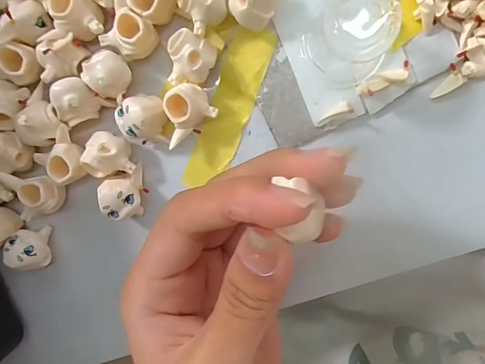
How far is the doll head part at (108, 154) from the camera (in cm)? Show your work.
Endpoints: (80, 164), (134, 164)
True span ≈ 2.5 cm
Apparent span = 134 - 80 = 54 px
Focal length ≈ 360 px
Depth = focal length × true span / apparent span = 360 × 2.5 / 54 = 16.7 cm
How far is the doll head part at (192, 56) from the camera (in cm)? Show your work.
Endpoints: (187, 28), (187, 82)
True span ≈ 2.4 cm
Apparent span = 82 - 28 = 54 px
Depth = focal length × true span / apparent span = 360 × 2.4 / 54 = 16.0 cm
